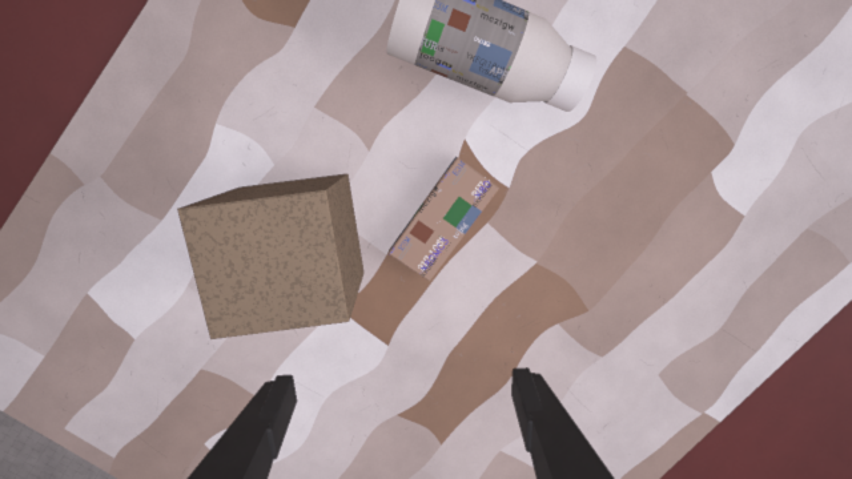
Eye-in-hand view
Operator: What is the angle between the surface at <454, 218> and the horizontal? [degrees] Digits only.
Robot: 0
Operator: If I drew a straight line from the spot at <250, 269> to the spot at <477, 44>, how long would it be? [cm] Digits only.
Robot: 14.5
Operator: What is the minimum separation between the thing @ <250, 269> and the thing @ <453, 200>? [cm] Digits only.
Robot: 1.7
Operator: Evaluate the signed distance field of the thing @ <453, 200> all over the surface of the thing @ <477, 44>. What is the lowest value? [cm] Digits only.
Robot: 3.7
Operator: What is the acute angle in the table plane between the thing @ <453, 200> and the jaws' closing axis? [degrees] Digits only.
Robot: 53
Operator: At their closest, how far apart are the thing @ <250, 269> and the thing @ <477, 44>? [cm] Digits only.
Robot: 6.7
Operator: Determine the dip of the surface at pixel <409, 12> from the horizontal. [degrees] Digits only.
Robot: 10
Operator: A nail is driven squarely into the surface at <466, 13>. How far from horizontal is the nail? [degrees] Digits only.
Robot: 76
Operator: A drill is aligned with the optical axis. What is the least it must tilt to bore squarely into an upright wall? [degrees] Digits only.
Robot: 76
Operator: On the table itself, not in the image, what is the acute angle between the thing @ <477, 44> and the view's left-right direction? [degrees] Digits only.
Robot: 20
